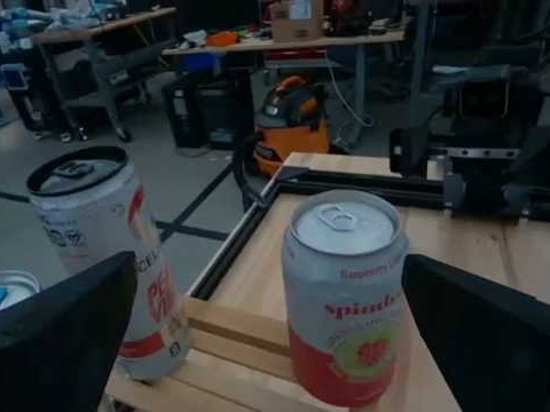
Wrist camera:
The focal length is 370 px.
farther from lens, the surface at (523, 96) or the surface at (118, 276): the surface at (523, 96)
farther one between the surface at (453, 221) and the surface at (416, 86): the surface at (416, 86)
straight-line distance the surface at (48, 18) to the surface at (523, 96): 4.36 m
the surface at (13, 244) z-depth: 2.18 m
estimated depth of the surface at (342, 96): 3.43 m
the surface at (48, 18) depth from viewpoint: 3.50 m
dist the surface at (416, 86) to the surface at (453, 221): 2.09 m
